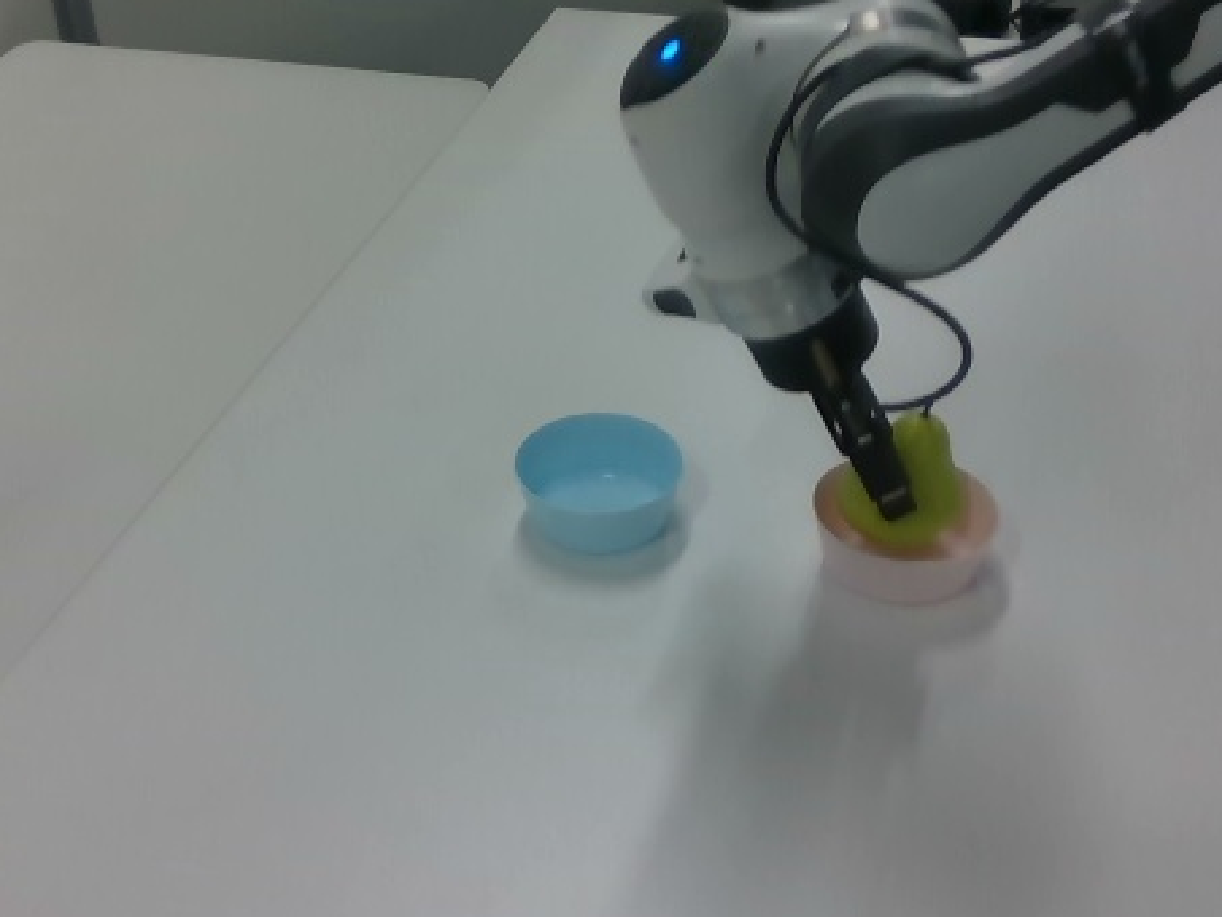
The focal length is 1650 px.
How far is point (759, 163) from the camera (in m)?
0.863
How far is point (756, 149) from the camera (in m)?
0.859
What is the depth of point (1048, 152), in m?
0.770
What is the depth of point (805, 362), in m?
0.955
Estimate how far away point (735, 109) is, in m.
0.845
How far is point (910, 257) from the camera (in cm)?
79.2
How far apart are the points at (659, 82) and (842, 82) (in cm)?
9.2
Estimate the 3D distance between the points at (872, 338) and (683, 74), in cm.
22.2
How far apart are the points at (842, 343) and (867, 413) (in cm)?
5.2
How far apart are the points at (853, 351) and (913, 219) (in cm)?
18.9
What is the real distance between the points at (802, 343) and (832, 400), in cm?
4.7
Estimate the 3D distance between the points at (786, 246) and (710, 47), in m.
0.122
